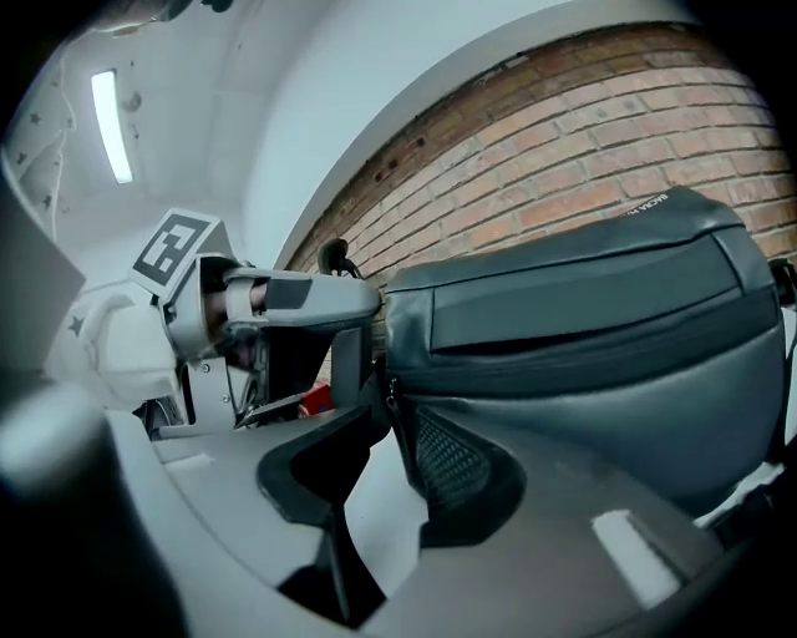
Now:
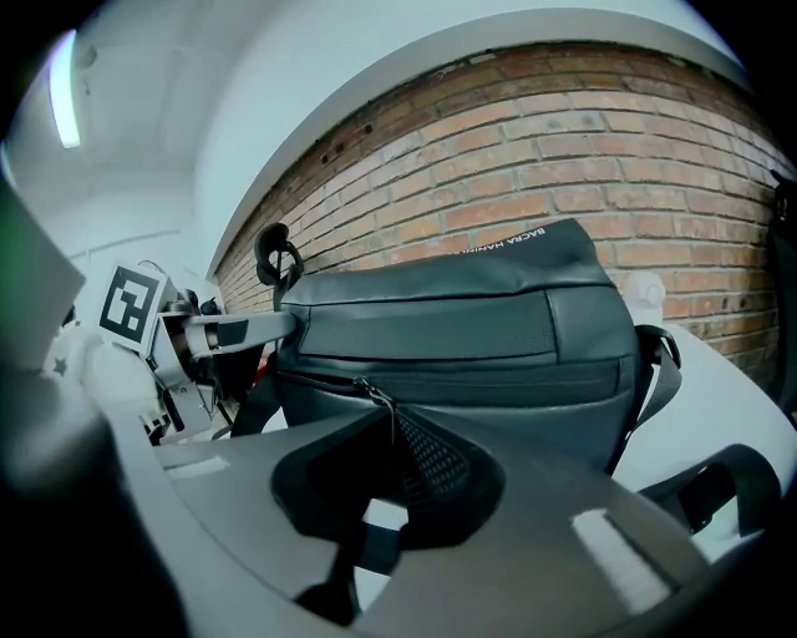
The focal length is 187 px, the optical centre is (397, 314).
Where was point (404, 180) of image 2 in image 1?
[467, 184]
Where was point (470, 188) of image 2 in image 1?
[539, 184]
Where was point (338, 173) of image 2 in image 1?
[394, 189]
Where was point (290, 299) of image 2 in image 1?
[403, 286]
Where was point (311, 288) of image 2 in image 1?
[429, 270]
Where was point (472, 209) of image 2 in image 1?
[546, 205]
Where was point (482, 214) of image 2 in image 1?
[557, 209]
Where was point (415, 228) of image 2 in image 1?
[487, 232]
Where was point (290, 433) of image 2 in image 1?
on the gripper
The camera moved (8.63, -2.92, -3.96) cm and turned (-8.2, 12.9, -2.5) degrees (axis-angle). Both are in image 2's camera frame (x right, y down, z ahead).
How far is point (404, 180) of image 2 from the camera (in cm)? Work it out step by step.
In image 1: (467, 184)
Lens distortion: too large to triangulate
Estimated depth ≈ 41.8 cm
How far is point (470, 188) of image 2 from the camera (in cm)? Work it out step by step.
In image 1: (539, 184)
Lens distortion: too large to triangulate
Estimated depth ≈ 35.2 cm
